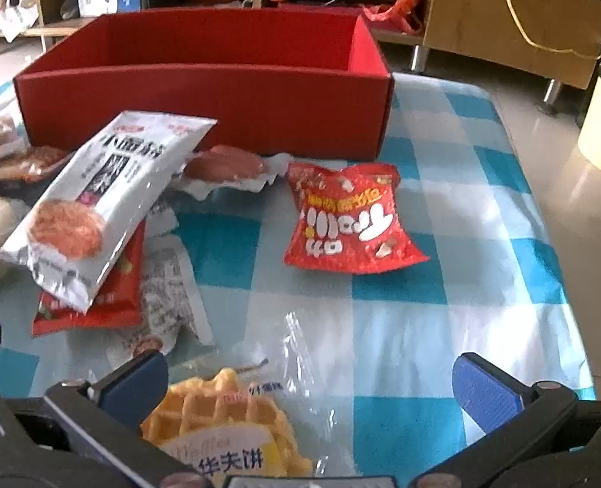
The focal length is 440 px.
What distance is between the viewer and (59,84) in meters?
0.27

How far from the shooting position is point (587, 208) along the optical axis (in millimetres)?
743

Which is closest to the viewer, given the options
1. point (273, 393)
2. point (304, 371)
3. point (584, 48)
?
point (273, 393)

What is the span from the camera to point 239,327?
0.708ft

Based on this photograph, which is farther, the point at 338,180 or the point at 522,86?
the point at 522,86

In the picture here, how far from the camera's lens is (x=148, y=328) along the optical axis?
0.646ft

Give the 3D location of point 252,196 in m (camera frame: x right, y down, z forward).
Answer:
(-0.031, -0.031, 0.285)

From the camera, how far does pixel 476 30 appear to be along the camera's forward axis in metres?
0.83

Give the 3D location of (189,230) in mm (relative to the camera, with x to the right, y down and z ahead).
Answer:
(-68, -8, 260)

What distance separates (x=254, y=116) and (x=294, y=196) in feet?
0.22

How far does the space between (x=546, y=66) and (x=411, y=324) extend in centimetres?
91.8

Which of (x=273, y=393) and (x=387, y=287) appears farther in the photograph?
(x=387, y=287)

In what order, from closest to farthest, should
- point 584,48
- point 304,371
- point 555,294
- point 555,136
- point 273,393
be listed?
point 273,393, point 304,371, point 555,294, point 584,48, point 555,136

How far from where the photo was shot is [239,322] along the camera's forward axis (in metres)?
0.22

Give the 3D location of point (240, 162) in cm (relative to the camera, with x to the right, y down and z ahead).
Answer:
(-3.9, -5.3, 27.9)

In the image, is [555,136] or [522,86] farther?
[522,86]

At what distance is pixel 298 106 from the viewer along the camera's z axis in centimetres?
28.6

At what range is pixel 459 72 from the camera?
1103mm

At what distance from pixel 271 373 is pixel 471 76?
1.15 meters

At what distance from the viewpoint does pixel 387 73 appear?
0.28 metres

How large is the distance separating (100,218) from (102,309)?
0.150ft

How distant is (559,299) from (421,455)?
0.444 ft

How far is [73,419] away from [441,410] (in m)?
0.17
